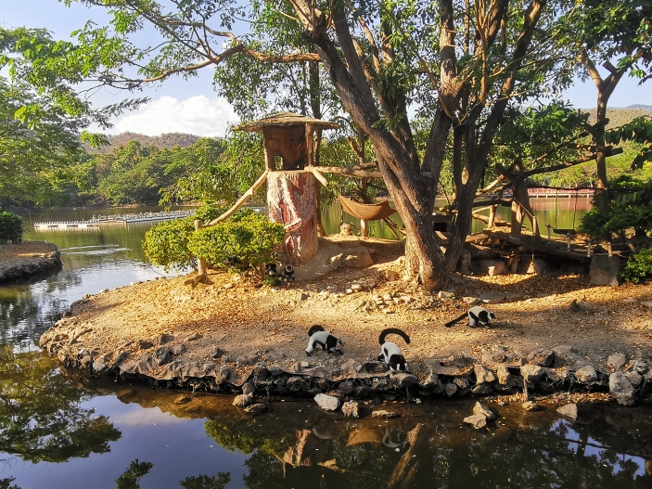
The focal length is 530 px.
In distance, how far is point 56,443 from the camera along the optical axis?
584cm

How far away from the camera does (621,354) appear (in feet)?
21.1

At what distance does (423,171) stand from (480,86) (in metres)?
1.61

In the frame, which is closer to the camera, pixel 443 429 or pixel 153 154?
pixel 443 429

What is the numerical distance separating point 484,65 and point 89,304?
8792mm

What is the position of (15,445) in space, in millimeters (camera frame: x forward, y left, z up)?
(5813, 3493, -2275)

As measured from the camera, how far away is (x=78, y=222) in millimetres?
38099

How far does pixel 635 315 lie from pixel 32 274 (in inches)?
705

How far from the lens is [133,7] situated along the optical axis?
28.1 feet

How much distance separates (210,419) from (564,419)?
4064 millimetres

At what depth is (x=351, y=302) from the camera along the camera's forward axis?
9064 millimetres

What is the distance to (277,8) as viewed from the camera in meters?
9.33

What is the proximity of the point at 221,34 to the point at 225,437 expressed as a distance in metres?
6.43

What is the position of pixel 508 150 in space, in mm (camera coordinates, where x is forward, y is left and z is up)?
(11417, -3921, 1964)

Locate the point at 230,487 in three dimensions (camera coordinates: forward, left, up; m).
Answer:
(4.75, 0.90, -2.29)

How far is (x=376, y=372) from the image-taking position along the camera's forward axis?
6516 millimetres

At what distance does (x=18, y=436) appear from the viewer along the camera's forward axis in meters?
6.03

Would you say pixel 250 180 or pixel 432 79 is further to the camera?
pixel 250 180

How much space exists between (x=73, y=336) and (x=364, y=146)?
761 cm

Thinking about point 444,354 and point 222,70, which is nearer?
point 444,354

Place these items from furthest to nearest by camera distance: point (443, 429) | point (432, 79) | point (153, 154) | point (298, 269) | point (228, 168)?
point (153, 154), point (228, 168), point (298, 269), point (432, 79), point (443, 429)

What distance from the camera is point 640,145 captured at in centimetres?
865

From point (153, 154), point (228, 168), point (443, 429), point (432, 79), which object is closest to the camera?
point (443, 429)
